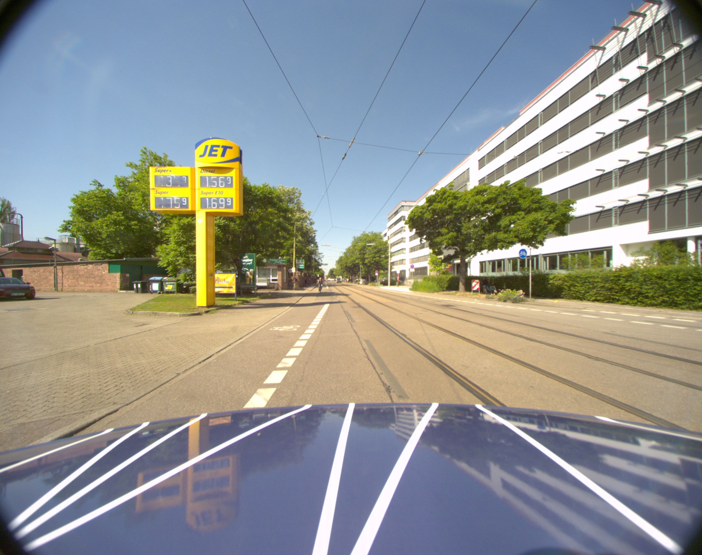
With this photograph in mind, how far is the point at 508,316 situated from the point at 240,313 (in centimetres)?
1211

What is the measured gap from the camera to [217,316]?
10679 mm

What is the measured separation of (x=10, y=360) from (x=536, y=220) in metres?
20.4

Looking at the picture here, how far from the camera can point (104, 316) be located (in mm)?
10402

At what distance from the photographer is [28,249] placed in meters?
34.0

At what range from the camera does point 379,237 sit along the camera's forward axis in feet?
202

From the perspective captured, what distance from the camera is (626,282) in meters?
12.5

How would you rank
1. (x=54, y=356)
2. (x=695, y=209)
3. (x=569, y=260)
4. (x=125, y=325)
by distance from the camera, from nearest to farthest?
(x=54, y=356) < (x=125, y=325) < (x=695, y=209) < (x=569, y=260)

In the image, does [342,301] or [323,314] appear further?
[342,301]

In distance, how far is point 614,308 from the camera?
12156mm

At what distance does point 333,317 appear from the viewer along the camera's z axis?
423 inches

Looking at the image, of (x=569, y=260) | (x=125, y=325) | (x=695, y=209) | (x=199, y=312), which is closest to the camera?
(x=125, y=325)

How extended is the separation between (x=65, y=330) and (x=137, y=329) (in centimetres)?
198

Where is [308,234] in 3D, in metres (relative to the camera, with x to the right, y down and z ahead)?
(-11.96, -12.50, 67.12)

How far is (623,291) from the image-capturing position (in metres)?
12.7

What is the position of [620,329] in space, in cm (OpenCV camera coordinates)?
(841, 153, 772)

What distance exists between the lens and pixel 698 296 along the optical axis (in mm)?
10166

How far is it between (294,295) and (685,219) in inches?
1161

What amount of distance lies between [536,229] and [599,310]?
16.8 feet

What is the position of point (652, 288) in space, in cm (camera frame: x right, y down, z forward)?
(1401, 40, 1153)

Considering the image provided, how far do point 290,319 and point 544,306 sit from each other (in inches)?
535

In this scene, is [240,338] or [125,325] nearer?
[240,338]

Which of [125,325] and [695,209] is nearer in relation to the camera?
[125,325]
